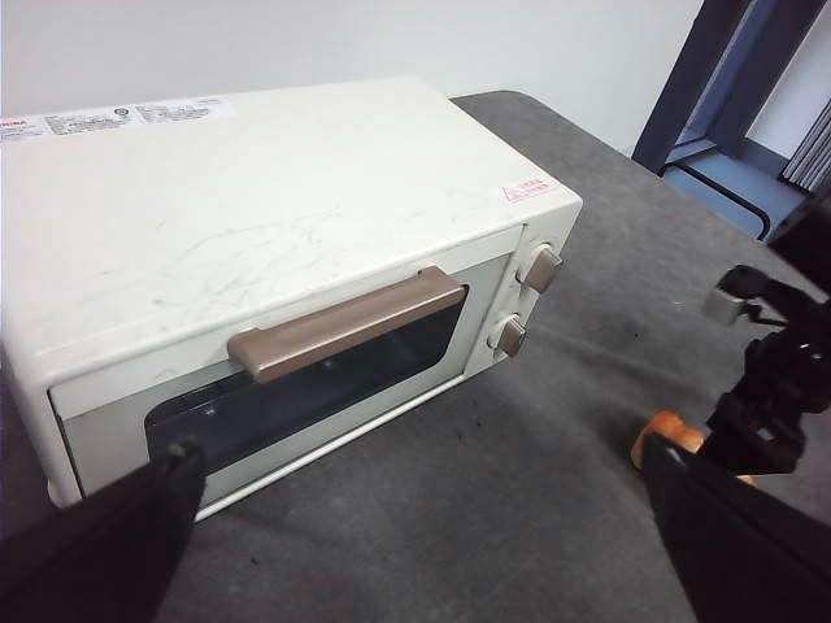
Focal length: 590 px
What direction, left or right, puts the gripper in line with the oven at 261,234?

Left, as far as I can tell.

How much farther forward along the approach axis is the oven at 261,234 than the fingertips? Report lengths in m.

About 0.213 m.

